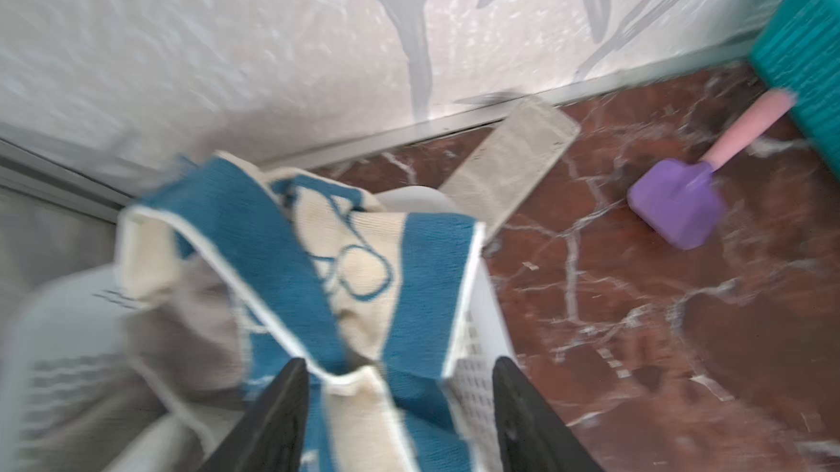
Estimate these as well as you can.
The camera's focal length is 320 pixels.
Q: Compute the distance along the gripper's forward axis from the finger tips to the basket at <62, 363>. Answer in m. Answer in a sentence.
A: Counting only the direction the gripper points, the basket at <62, 363> is ahead of the jaw tips by 0.122 m.
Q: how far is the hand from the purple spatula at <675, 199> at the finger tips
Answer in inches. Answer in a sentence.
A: The purple spatula at <675, 199> is located 13.9 in from the end effector's fingertips.
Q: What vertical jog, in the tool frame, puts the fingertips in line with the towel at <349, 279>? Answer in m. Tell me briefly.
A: You'd move 0.077 m down.
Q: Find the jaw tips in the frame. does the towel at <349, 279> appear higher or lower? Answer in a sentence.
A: In the frame, the towel at <349, 279> appears higher than the jaw tips.
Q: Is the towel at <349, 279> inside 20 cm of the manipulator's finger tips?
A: Yes.
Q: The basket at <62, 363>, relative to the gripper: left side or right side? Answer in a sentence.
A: In this image, the basket at <62, 363> sits on the gripper's left.
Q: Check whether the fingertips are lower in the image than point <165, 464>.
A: No.
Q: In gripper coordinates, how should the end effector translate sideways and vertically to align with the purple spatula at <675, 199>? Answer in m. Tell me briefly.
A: Move 0.273 m to the right and 0.059 m down.
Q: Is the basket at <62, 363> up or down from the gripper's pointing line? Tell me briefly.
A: You'd move down.
